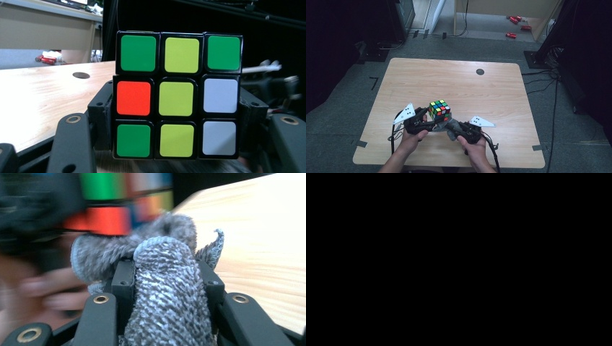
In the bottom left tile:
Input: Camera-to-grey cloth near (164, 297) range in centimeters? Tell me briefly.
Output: That's 7.1 centimetres.
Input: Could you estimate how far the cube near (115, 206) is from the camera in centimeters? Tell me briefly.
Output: Looks like 9.9 centimetres.
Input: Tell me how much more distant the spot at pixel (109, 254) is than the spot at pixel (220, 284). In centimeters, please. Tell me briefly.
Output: Estimated 2.5 centimetres.
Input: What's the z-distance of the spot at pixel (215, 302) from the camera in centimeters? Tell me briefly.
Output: Its depth is about 7.8 centimetres.
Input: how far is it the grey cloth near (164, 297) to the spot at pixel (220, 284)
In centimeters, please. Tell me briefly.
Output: Around 2.5 centimetres, point to point.
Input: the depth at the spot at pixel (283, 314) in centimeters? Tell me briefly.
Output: Looks like 17.4 centimetres.
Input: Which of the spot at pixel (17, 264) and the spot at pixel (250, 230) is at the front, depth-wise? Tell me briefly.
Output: The spot at pixel (17, 264) is in front.
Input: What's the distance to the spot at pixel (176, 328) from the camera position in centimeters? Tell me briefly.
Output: About 6.5 centimetres.
